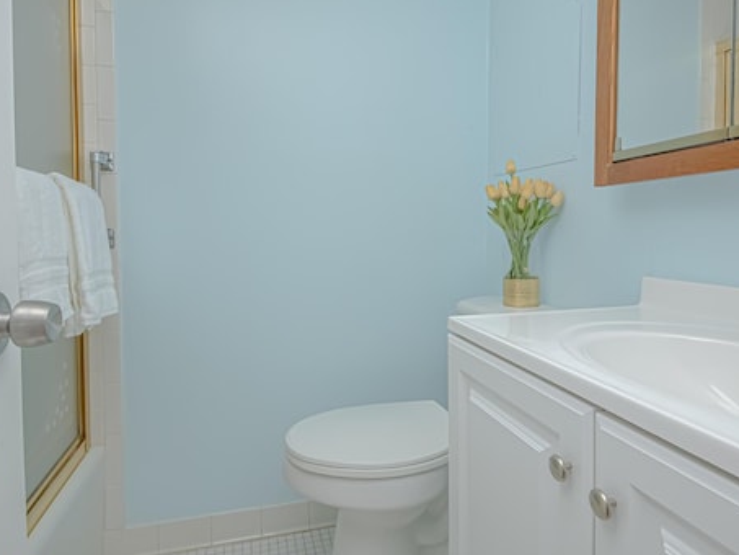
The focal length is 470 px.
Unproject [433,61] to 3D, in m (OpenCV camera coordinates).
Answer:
(0.23, -0.77, 1.62)

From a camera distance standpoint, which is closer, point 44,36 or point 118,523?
point 44,36

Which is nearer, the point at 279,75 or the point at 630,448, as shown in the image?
the point at 630,448

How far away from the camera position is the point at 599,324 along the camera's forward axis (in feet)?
2.70

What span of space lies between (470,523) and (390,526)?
0.41 m

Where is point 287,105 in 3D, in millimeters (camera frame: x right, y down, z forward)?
(-267, -567, 1499)

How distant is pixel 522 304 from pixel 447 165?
60cm

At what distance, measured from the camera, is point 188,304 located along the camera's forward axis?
1481 mm

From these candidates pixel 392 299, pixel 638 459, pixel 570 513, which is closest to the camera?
pixel 638 459

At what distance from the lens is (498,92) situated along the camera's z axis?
1614 mm

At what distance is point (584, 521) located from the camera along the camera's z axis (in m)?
0.55

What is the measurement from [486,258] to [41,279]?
134 centimetres

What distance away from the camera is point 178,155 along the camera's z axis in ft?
4.70

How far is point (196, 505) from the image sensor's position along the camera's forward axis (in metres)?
1.53

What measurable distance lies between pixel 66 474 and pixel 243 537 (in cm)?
59

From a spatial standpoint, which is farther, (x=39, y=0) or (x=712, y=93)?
(x=39, y=0)

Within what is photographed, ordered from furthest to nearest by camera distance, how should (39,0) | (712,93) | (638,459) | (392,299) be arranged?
(392,299), (39,0), (712,93), (638,459)

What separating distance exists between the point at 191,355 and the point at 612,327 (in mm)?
1204

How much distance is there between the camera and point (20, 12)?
3.39ft

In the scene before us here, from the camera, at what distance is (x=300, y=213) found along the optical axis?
1.54m

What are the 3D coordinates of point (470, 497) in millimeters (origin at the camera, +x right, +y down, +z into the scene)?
(176, 379, 839)

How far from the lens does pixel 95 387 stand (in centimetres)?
144

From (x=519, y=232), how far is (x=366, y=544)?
919mm
